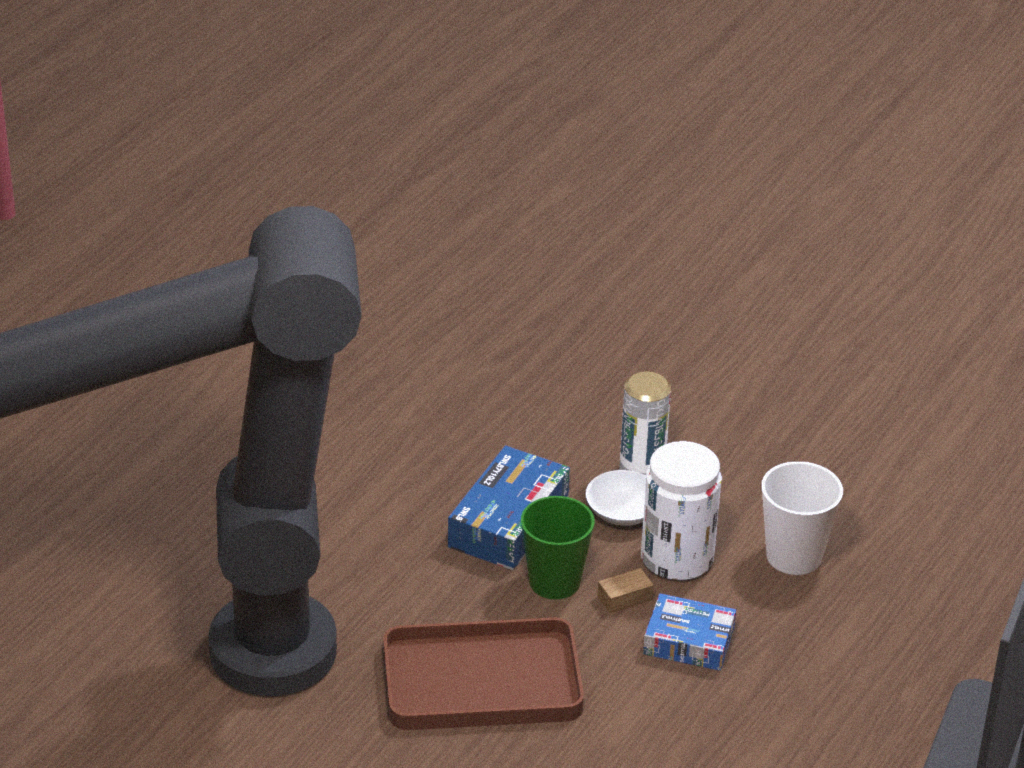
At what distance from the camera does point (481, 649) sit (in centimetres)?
288.9

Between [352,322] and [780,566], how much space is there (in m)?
0.690

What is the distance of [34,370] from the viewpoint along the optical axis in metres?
2.568

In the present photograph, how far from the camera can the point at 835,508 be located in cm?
294.4

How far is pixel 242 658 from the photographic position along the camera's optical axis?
111.22 inches

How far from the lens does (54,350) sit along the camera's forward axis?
2.565 metres

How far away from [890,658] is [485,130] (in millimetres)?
1114

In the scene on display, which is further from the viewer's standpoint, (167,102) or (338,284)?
(167,102)

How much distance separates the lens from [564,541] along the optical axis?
297.9cm

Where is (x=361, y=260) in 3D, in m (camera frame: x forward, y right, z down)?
(3.445, -0.193, -0.158)

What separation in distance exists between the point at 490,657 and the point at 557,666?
73mm

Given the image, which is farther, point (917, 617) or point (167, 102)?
point (167, 102)

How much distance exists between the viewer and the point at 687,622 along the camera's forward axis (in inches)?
113.86

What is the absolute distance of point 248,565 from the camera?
2.724 metres

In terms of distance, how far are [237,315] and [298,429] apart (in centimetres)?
15.3

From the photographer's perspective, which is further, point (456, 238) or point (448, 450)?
point (456, 238)

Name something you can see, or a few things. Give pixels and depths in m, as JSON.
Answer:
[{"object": "bowl", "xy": [618, 497], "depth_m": 3.088}]

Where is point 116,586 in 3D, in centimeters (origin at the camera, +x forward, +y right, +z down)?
(295.8, -43.6, 22.3)
